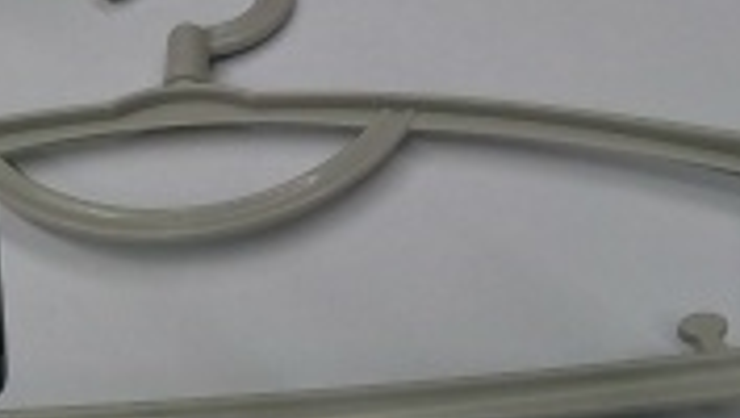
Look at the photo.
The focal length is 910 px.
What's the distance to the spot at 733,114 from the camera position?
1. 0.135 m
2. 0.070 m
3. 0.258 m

3

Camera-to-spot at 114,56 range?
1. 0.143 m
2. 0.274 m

2

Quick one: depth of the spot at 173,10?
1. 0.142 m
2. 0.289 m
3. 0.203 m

2

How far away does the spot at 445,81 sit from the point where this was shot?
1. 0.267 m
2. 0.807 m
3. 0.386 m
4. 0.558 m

1

